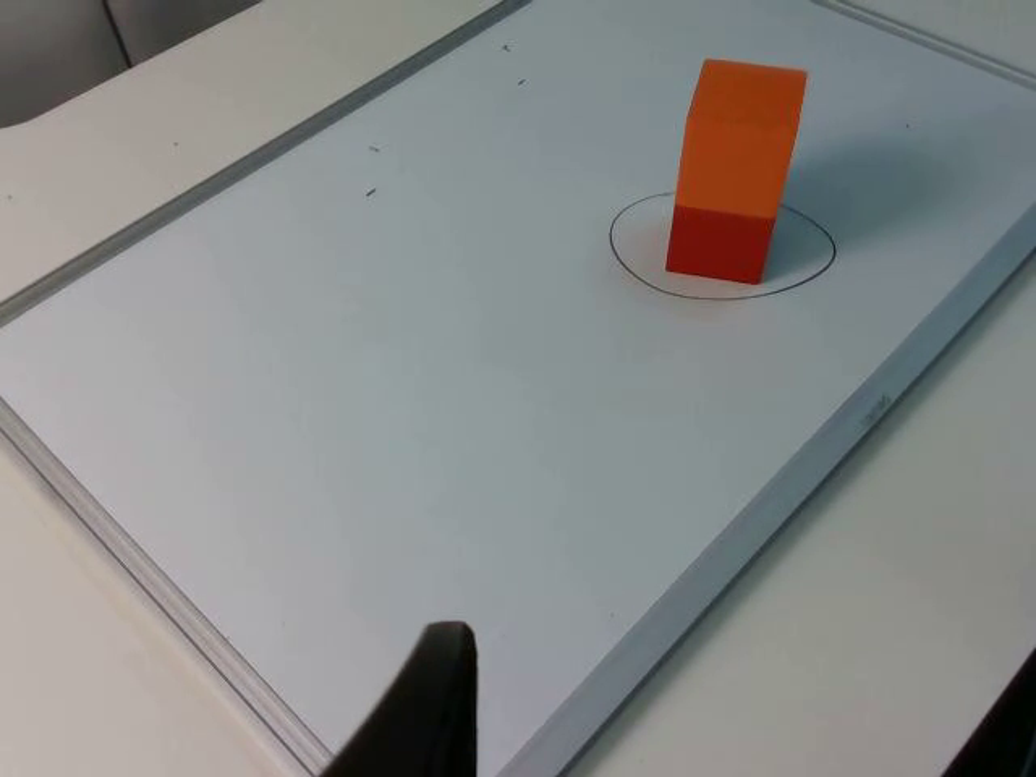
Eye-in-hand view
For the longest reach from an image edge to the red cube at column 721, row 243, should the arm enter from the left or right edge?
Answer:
left
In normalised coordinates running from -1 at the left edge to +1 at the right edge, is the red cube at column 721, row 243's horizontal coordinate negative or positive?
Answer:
positive
